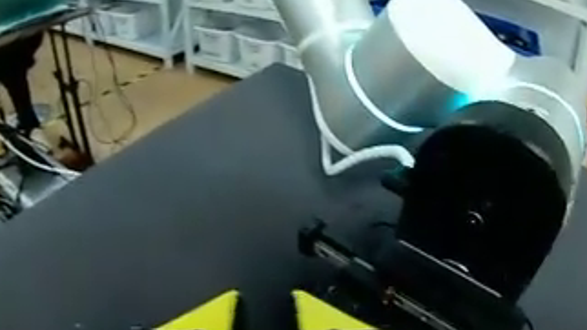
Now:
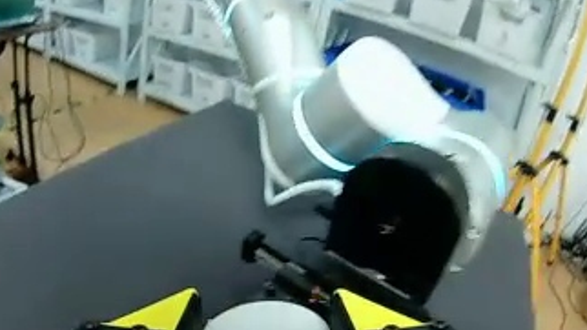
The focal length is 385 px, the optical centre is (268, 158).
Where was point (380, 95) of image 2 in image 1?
[440, 44]
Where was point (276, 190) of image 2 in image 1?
[334, 158]
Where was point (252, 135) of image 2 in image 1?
[304, 99]
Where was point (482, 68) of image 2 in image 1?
[532, 10]
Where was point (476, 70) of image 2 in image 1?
[526, 12]
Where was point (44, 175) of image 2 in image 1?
[99, 158]
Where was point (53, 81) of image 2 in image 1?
[97, 63]
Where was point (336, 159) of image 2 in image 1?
[397, 121]
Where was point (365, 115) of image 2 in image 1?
[426, 67]
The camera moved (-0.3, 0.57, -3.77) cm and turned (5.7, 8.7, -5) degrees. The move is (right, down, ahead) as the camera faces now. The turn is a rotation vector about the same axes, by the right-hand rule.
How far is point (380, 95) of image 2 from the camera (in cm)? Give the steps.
Match in image 1: (440, 44)
Lens distortion: too large to triangulate
Estimated depth ≈ 31.9 cm
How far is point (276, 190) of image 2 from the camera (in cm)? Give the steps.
Match in image 1: (334, 158)
Lens distortion: small
With the camera's turn undone = (334, 158) rotated by (-5.7, -8.7, 5) degrees = (273, 199)
Disparity in y = 199 - 190 = 9 px, too small to triangulate
Estimated depth ≈ 42.3 cm
